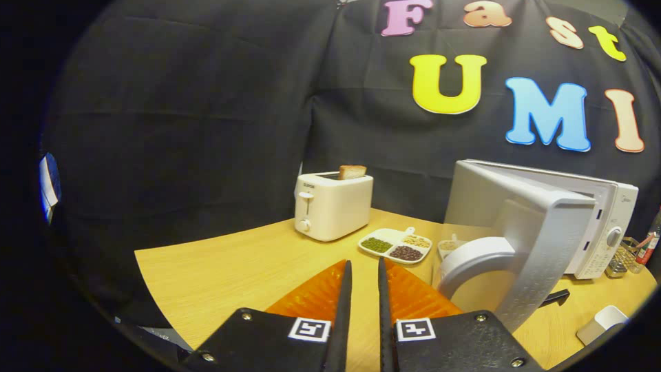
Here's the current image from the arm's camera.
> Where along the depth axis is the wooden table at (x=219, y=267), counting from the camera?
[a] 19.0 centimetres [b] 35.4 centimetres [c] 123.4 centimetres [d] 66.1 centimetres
[b] 35.4 centimetres
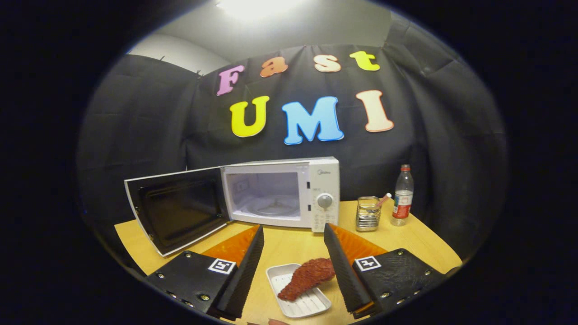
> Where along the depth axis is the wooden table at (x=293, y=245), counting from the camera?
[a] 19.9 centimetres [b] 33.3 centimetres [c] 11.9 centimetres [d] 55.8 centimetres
[b] 33.3 centimetres
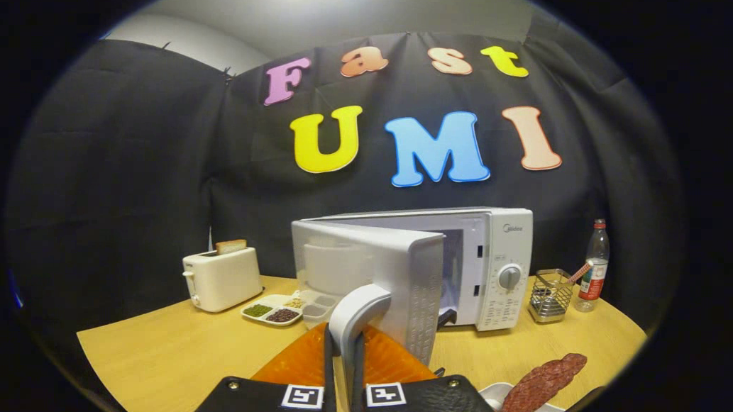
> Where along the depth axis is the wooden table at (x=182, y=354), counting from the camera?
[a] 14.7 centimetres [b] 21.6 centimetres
[b] 21.6 centimetres
